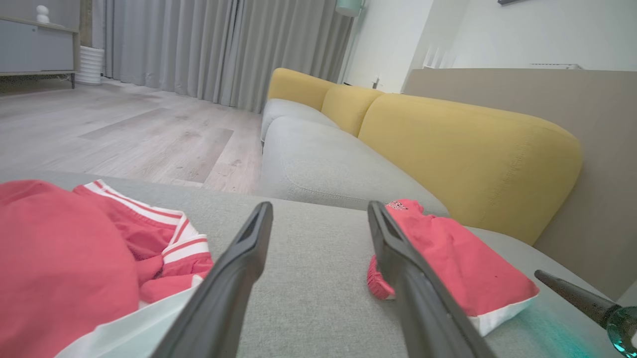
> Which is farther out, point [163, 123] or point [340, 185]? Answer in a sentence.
The more distant is point [163, 123].
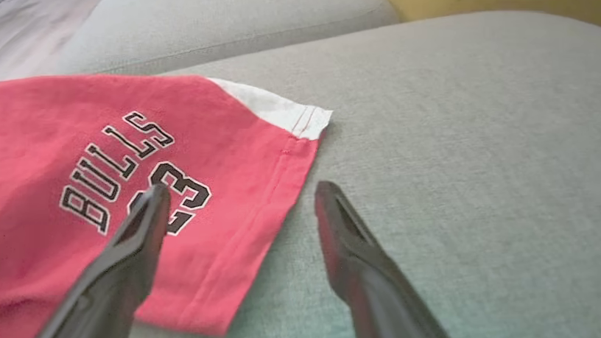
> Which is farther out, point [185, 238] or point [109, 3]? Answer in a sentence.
The more distant is point [109, 3].
